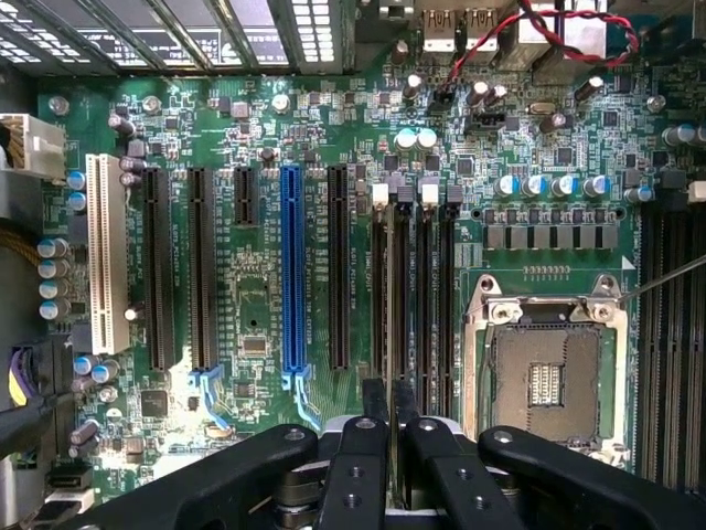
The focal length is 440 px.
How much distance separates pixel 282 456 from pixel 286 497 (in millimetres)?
10

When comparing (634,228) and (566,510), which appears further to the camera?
(634,228)

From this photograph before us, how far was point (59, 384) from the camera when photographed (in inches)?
7.39

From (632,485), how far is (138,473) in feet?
0.66

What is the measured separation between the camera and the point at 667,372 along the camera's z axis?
19.8 cm

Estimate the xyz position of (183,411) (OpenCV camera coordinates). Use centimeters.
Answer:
(-7.8, 6.5, 20.0)

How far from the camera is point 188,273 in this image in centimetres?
19.5

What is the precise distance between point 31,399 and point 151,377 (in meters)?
0.05

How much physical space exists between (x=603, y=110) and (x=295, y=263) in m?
0.16

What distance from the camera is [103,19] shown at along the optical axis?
14.8 centimetres

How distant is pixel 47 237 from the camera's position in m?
0.19

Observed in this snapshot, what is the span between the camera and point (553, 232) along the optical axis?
19.2cm

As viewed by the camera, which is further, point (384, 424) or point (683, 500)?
point (384, 424)

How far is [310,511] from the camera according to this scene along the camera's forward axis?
0.323 feet

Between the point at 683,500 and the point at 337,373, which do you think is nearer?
the point at 683,500

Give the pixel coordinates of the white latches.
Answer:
[381,195]

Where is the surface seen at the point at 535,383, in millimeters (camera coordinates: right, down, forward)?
(85, 53, 201)

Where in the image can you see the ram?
[389,334]

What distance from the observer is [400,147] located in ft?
0.62
